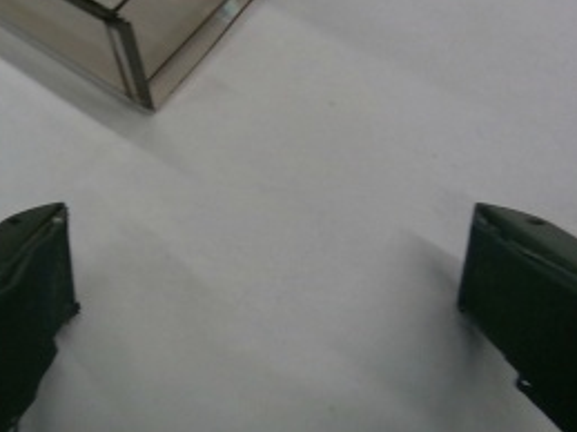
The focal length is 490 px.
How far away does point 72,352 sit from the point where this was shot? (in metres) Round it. 0.09 metres.
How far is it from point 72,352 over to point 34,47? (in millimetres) 84 millimetres.
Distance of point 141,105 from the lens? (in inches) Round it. 5 inches.
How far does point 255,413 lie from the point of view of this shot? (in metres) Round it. 0.09 metres.
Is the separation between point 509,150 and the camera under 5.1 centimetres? No.
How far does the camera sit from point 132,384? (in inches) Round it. 4 inches.
